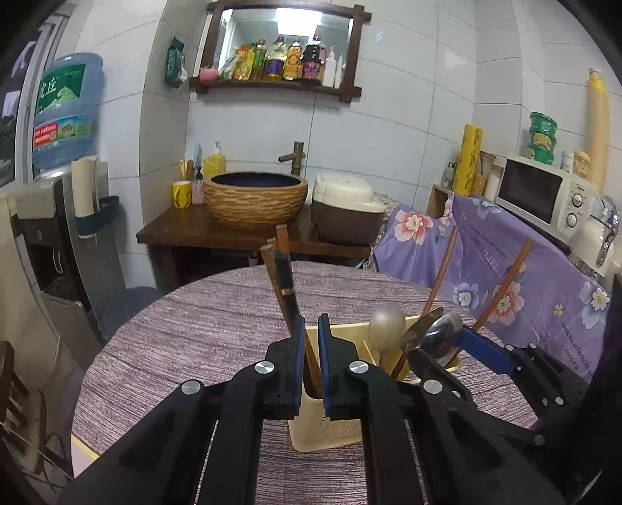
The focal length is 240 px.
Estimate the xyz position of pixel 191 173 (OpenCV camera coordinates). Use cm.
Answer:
(-55.1, -40.0, 93.9)

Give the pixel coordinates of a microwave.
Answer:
[544, 194]

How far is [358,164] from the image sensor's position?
107.6cm

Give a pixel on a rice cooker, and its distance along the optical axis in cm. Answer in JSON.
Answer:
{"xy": [346, 210], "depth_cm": 66.1}

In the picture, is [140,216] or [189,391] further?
[140,216]

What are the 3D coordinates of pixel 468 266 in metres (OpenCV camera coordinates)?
(0.653, 0.022, 0.839)

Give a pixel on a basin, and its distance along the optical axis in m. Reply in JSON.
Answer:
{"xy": [254, 198], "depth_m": 0.680}

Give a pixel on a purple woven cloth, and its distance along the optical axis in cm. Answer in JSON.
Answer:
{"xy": [194, 330], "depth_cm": 35.6}

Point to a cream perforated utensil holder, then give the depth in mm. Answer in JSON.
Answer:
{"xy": [331, 427], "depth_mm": 179}

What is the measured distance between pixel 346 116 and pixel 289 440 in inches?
45.92

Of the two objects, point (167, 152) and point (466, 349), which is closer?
point (466, 349)

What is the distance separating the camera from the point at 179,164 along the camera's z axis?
35.94 inches

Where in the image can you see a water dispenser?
(65,109)

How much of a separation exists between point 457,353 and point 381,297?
35.3 cm

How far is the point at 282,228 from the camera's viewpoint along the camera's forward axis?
0.531 feet

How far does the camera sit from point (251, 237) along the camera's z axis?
0.714 m

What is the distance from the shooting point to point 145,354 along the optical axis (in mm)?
285

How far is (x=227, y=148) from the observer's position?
0.975m

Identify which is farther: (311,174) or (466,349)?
(311,174)

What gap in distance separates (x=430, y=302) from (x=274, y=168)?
3.293 ft

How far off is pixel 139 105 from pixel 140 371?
778mm

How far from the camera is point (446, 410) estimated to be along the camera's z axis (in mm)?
53

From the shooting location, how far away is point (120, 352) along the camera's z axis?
27.1cm
